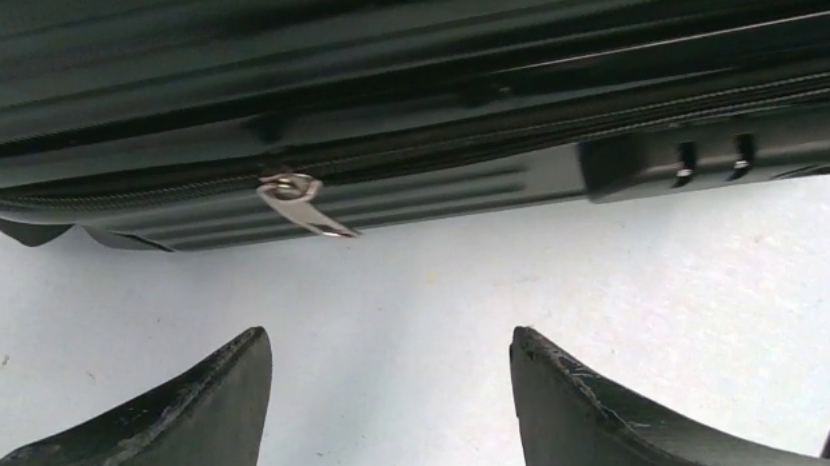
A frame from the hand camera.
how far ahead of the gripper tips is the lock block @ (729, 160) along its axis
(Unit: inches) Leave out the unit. 1.4
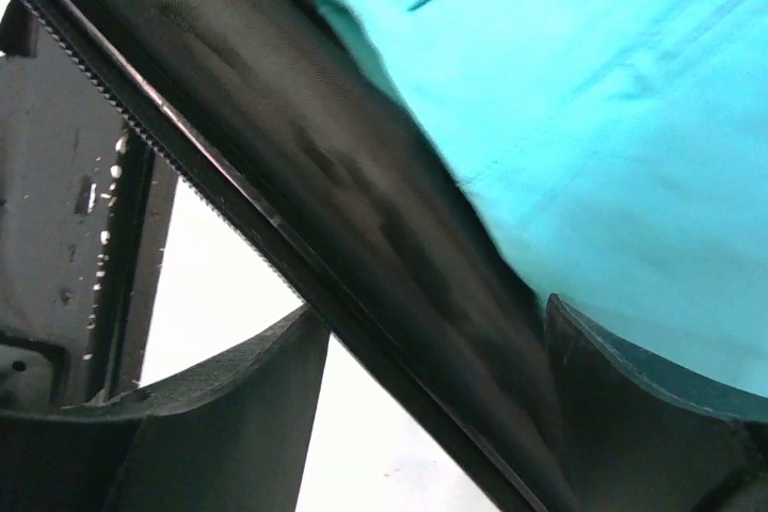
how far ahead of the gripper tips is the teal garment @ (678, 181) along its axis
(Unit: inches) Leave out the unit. 1.0
